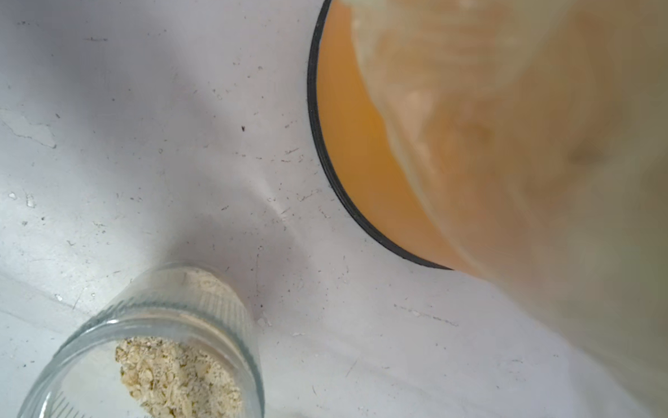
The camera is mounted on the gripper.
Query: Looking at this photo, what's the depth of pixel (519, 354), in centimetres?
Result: about 30.7cm
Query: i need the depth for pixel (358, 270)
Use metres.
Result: about 0.270m
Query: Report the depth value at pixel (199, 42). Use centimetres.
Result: about 23.7cm
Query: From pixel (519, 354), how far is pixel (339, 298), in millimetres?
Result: about 156mm
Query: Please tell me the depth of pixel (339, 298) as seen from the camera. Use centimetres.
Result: about 26.7cm
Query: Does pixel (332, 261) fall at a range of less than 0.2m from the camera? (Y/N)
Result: N
